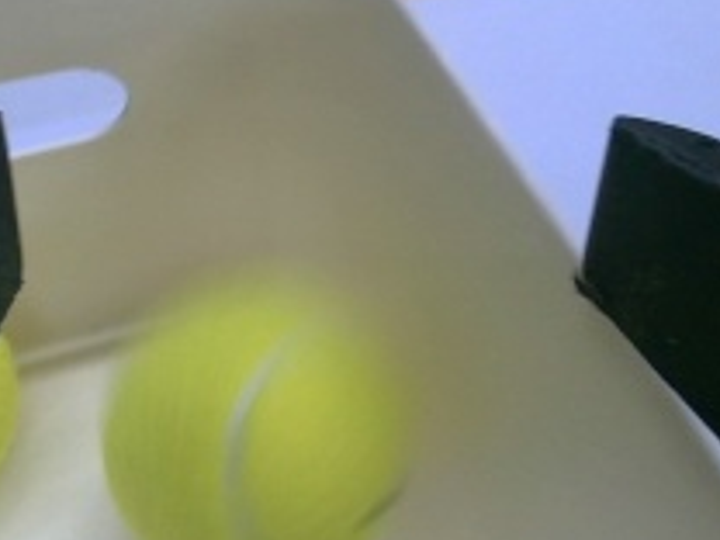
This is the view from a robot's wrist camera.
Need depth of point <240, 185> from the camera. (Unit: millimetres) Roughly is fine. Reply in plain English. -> Close to 207 millimeters.
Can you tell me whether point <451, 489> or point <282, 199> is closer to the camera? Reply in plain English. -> Point <451, 489> is in front.
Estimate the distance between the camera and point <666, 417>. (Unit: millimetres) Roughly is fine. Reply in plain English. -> Around 97 millimeters.
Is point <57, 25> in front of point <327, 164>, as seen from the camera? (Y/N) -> Y
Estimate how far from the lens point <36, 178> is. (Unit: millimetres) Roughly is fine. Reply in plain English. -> Somewhere near 180 millimeters.
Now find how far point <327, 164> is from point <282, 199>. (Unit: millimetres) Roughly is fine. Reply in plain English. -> It comes to 32 millimeters.
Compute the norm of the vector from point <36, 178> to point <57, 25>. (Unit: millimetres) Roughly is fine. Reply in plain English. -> Just about 46 millimeters.
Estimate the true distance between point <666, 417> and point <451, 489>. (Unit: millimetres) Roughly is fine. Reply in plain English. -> roughly 86 millimeters
